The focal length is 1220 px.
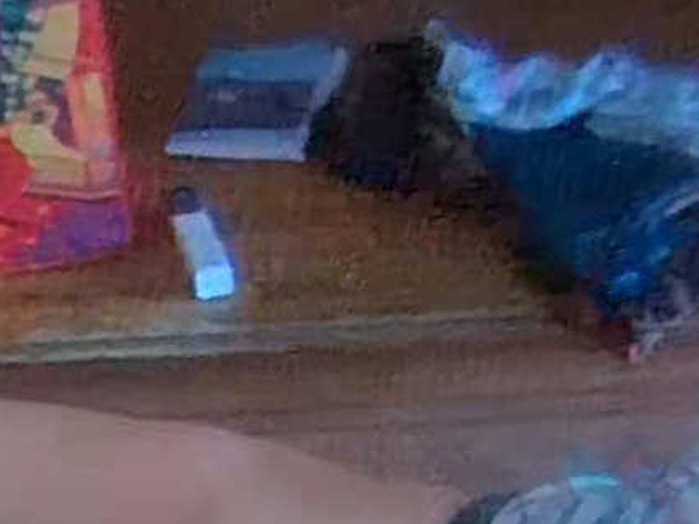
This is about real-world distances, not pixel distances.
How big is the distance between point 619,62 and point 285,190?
34.9 centimetres

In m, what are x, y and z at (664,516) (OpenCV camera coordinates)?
(0.082, 0.067, 0.328)

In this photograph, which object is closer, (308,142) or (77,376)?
(77,376)

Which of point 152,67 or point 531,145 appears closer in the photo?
point 531,145

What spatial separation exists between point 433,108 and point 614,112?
0.171 metres

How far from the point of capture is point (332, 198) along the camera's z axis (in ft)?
3.775

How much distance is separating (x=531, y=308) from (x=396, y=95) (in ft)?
1.028

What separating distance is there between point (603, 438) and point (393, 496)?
70.2 centimetres

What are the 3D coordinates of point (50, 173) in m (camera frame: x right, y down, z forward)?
(-0.253, -0.075, 1.022)

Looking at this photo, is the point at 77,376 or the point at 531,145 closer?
the point at 77,376

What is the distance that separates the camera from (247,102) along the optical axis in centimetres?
133.5

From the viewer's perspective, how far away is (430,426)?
1.081 metres

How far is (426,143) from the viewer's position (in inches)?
46.60

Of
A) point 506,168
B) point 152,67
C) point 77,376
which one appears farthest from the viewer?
point 152,67

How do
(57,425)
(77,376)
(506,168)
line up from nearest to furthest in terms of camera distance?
(57,425) < (77,376) < (506,168)

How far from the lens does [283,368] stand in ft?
3.351

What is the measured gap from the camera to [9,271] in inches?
41.34

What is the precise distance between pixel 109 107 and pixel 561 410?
1.518 ft

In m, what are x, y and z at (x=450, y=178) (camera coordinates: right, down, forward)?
(0.094, -0.078, 1.161)

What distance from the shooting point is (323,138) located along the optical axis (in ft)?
3.961

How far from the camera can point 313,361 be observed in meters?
1.013

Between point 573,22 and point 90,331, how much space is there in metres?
0.672

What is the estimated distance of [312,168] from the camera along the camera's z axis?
3.870 feet
